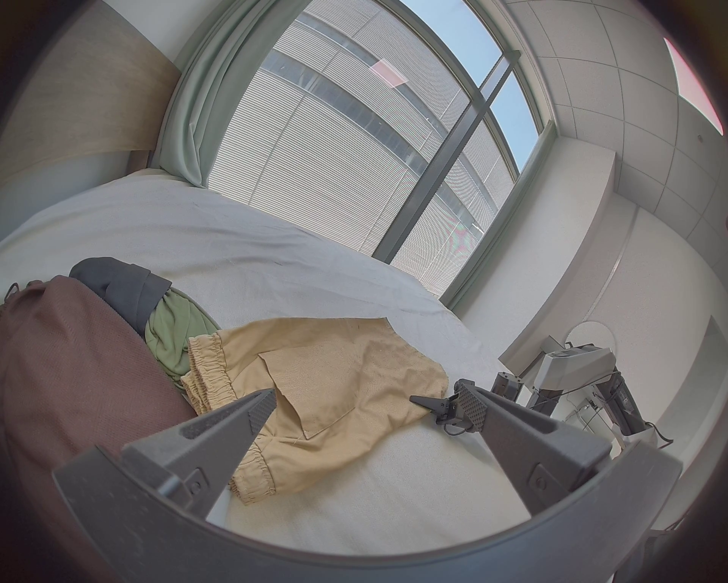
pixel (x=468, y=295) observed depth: 80 inches
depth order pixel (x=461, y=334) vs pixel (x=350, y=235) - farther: pixel (x=350, y=235)
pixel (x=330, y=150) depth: 39 inches
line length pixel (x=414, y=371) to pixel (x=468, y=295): 76 inches
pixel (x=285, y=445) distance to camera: 6 inches
